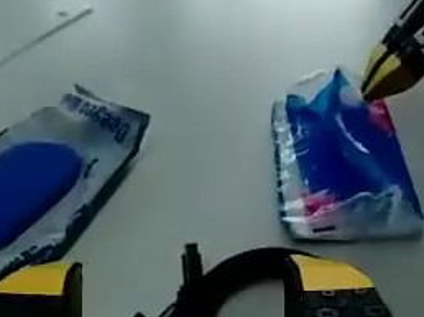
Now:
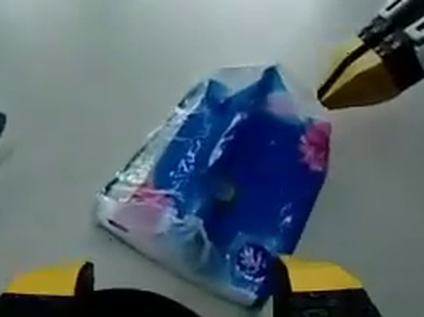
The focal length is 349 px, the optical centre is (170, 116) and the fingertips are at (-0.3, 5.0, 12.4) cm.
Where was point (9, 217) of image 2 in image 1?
[161, 201]
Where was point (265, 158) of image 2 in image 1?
[362, 143]
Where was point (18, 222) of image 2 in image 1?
[172, 204]
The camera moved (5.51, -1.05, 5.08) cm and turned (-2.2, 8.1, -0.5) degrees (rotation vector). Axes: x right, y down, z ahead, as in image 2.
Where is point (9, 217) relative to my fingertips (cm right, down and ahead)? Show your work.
Match in image 1: (161, 201)
Lens distortion: too large to triangulate
Depth ≈ 18.5 cm
Right of the camera ≈ -9.6 cm
Down from the camera ≈ 6.0 cm
Offset = (right, down, depth) - fingertips = (-9.6, 6.0, 18.5) - (-0.3, 5.0, 12.4) = (-9.3, 1.0, 6.1) cm
Would closing now pinch that exact spot? no
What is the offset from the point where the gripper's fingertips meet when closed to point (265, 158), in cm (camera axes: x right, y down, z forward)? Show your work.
Match in image 1: (362, 143)
Lens distortion: too large to triangulate
Depth ≈ 19.4 cm
Right of the camera ≈ 5.5 cm
Down from the camera ≈ 2.4 cm
Offset = (right, down, depth) - fingertips = (5.5, 2.4, 19.4) - (-0.3, 5.0, 12.4) = (5.8, -2.6, 7.0) cm
Would closing now pinch that exact spot? no
